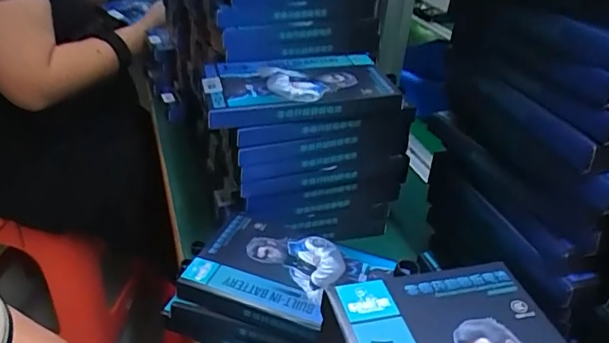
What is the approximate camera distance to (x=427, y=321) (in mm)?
226

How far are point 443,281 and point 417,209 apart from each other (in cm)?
24.2

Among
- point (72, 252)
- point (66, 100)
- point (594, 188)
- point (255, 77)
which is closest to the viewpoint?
point (594, 188)

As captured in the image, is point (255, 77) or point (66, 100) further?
point (66, 100)

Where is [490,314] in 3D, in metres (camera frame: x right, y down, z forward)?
(0.085, 0.065, 0.233)

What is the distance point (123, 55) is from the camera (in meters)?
0.79

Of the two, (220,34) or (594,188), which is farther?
(220,34)

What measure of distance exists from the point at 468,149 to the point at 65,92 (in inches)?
24.48

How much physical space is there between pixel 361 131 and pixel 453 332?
0.25 meters

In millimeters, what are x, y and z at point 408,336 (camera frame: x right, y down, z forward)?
(44, 70, 216)

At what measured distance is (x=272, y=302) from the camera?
36.9 centimetres

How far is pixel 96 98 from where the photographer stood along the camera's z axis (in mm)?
777

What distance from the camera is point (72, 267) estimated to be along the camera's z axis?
1.05 m

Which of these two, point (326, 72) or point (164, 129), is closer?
point (326, 72)

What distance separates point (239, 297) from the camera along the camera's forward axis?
0.37 m

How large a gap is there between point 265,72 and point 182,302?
0.688 ft

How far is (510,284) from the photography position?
0.25 metres

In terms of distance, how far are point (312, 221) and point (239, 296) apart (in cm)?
14.1

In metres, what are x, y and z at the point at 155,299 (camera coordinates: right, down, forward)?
(-0.325, 0.278, 1.105)

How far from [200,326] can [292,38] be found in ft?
0.90

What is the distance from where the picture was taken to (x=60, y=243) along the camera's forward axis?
3.412 feet

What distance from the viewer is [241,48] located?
1.562ft

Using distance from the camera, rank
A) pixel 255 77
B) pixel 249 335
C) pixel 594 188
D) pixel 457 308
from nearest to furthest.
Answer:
pixel 457 308 < pixel 594 188 < pixel 249 335 < pixel 255 77
